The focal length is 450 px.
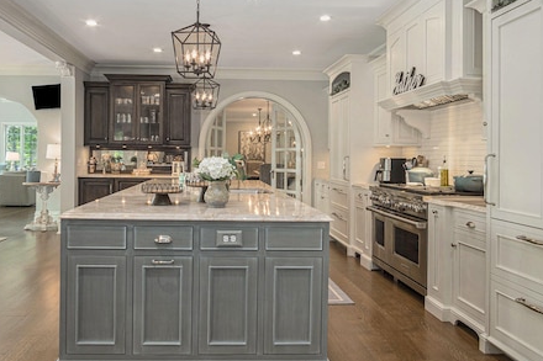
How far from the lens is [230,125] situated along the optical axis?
14.3 metres

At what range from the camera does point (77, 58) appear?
6.49 meters

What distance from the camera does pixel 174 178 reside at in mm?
6582

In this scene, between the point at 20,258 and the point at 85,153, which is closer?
the point at 20,258

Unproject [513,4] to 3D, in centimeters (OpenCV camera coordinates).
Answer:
(147, -108, 283)

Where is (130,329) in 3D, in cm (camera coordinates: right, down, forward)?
(-80, 83, 254)

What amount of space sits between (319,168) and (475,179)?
4.19m

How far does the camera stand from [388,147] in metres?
5.65

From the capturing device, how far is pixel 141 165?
756 centimetres

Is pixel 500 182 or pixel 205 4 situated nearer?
pixel 500 182

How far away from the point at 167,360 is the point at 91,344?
0.43m

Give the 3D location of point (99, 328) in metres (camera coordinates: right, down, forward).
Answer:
(-0.97, 0.83, 2.52)

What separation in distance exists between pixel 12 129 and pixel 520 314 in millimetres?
14107

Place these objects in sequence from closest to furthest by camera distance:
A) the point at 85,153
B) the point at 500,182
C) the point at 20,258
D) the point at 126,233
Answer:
the point at 126,233, the point at 500,182, the point at 20,258, the point at 85,153

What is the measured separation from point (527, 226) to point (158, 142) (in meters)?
5.70

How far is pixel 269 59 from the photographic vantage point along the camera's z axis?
6.95 m

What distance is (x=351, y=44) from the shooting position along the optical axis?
6087 mm

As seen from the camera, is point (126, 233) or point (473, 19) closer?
point (126, 233)

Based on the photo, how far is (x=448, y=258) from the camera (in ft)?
12.3

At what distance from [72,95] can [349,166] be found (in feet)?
14.0

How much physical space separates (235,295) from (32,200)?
30.0 feet

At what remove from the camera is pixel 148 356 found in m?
2.57

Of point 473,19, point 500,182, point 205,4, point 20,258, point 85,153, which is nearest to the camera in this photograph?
point 500,182
